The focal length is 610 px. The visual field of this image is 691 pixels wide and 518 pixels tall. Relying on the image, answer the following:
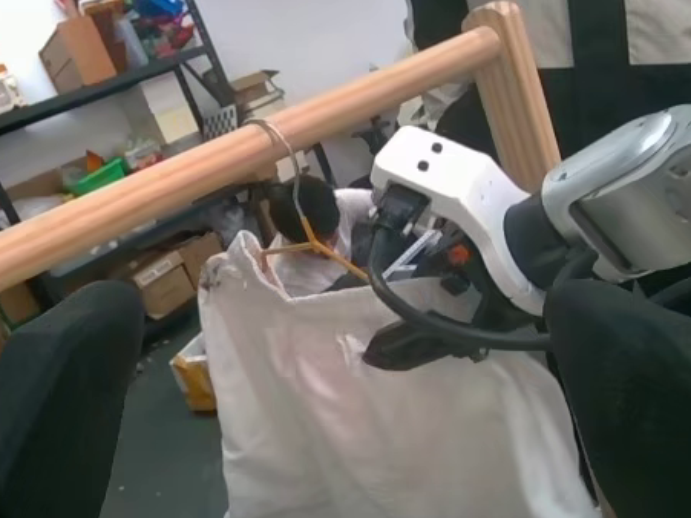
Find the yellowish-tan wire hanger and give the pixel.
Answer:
(313, 242)

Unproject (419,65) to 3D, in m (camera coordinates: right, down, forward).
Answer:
(0.046, -0.122, 0.388)

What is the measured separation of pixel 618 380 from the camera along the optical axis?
0.083m

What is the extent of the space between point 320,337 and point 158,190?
0.567ft

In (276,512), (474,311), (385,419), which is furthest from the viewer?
(276,512)

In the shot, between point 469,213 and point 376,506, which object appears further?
point 376,506

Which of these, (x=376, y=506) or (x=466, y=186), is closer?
(x=466, y=186)

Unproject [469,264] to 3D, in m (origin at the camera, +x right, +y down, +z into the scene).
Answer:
(0.059, 0.003, 0.299)

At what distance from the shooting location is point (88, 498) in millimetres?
73

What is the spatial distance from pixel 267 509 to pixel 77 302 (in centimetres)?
52.0

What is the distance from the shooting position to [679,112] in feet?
0.810

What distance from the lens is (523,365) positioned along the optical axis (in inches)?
14.12

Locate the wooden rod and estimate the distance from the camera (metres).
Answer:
[112,209], 0.327 metres

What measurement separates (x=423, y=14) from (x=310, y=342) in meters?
0.574

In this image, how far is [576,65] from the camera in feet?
2.440

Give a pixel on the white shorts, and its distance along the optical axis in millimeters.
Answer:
(420,454), 438 millimeters

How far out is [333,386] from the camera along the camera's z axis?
0.457 m

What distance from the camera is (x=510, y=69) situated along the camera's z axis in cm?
43.3

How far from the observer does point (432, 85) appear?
396mm

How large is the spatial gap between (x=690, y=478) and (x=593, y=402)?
0.065 feet
